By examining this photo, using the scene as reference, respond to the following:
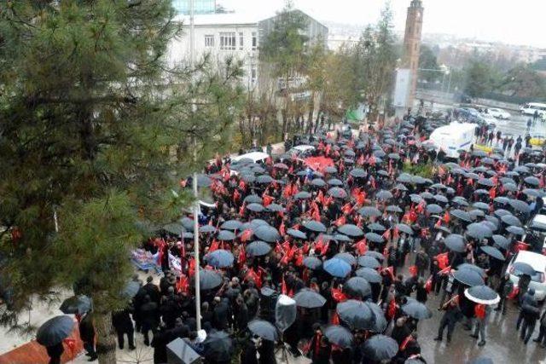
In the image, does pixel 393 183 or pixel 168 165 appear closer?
pixel 168 165

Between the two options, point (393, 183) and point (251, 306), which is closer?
point (251, 306)

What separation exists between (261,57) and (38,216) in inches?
1181

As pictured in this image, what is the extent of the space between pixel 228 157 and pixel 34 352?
13.2 meters

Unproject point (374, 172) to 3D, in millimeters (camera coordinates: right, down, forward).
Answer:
(4379, -403, 20250)

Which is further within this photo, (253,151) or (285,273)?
(253,151)

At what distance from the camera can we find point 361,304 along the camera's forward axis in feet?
28.5

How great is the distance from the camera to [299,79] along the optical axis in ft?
109

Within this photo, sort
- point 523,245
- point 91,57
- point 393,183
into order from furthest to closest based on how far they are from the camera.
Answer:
point 393,183 → point 523,245 → point 91,57

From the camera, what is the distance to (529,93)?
214 feet

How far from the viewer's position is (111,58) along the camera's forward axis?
207 inches

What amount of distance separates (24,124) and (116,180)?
1324 mm

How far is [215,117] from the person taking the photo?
691 centimetres

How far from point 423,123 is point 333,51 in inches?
376

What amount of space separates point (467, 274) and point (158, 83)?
25.1 ft

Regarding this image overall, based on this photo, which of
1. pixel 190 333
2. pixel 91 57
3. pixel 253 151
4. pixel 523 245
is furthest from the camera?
pixel 253 151

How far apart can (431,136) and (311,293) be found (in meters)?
19.6

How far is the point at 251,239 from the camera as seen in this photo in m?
12.6

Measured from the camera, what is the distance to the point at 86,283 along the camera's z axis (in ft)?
20.1

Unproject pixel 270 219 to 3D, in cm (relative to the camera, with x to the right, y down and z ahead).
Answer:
(-9, 116, 1459)

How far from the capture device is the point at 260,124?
3128 cm

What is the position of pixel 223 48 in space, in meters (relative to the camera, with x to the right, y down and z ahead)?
(-4.43, -11.89, 41.84)

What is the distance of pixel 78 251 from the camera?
5.25 meters
